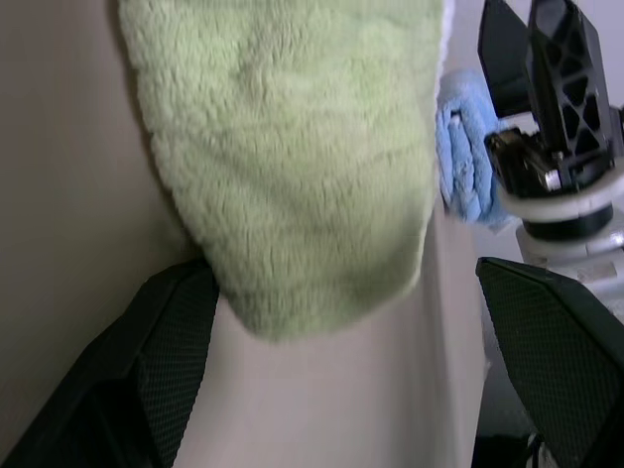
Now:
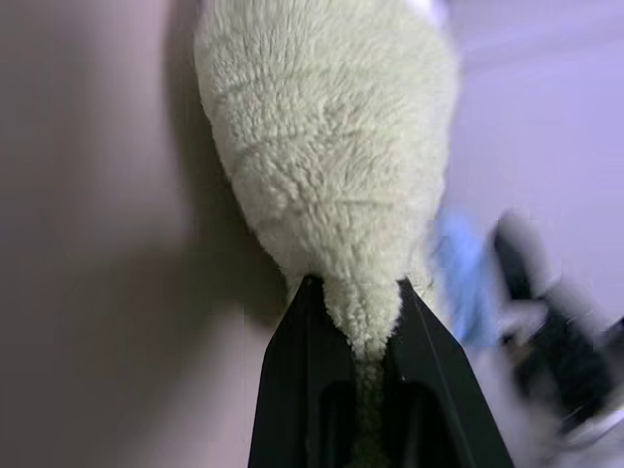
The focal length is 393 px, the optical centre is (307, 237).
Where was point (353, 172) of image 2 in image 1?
moved
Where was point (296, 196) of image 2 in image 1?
moved
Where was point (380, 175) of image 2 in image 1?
moved
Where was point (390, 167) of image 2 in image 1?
moved
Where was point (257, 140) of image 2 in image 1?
moved
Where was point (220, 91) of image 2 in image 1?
moved
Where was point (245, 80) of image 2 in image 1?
moved
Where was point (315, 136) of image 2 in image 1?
moved
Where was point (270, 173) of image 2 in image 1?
moved
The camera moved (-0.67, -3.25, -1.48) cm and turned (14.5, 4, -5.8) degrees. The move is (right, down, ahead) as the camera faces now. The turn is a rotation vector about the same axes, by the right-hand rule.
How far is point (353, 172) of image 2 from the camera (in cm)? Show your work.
Match in image 1: it moved, so can't triangulate
Estimated depth ≈ 7.0 cm
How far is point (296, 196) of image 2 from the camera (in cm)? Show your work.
Match in image 1: it moved, so can't triangulate
Estimated depth ≈ 7.0 cm
